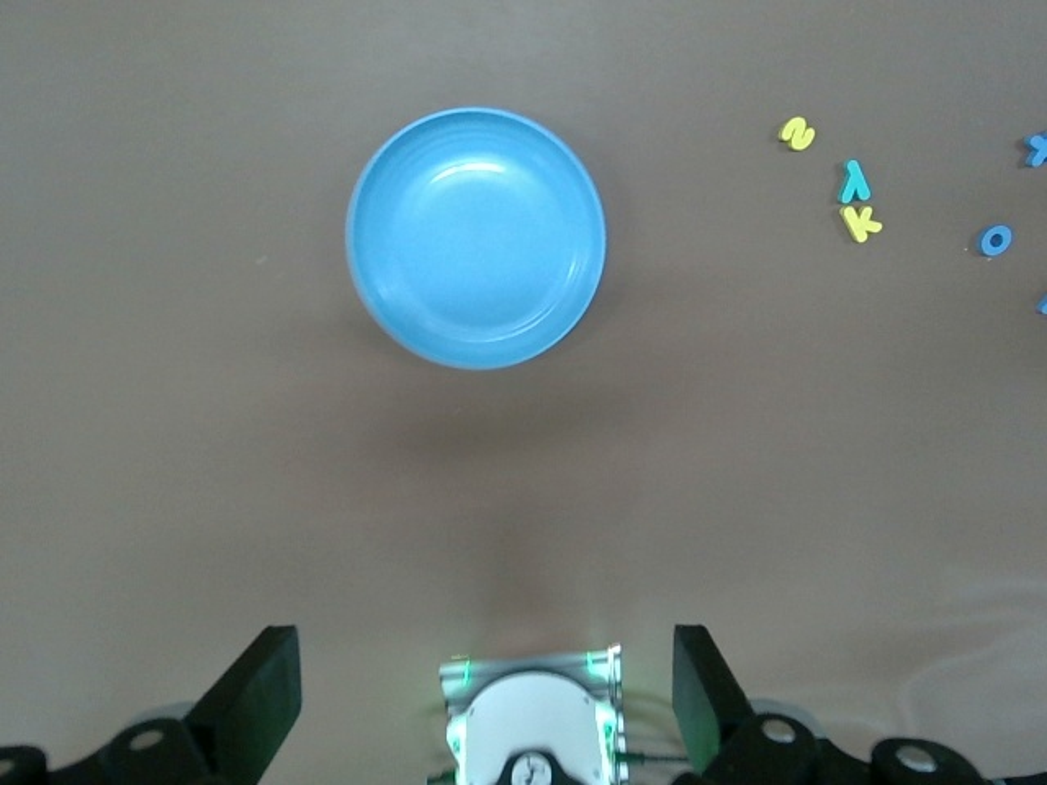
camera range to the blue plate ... 19.7 inches
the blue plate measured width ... 7.7 inches
